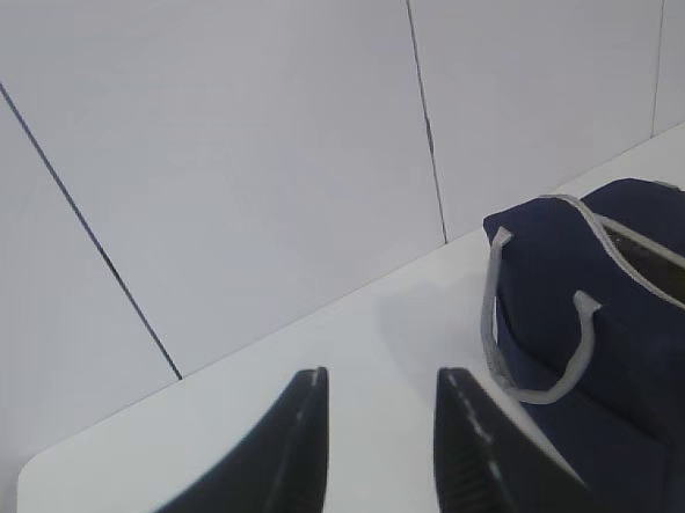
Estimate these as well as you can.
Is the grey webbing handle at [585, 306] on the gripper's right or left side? Confirmed: right.
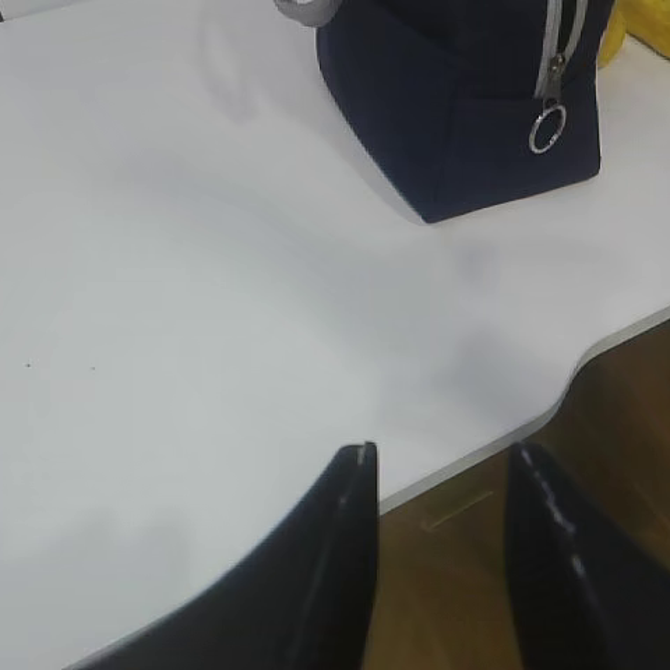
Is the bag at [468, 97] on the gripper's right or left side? Confirmed: right.
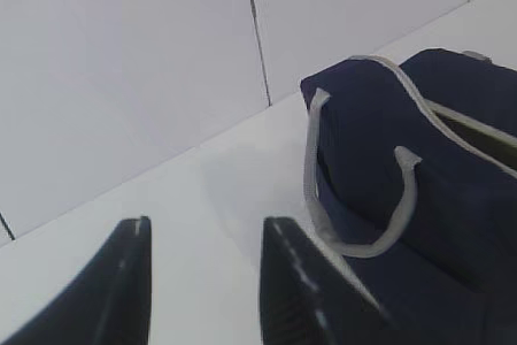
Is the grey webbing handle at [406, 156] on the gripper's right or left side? Confirmed: right.
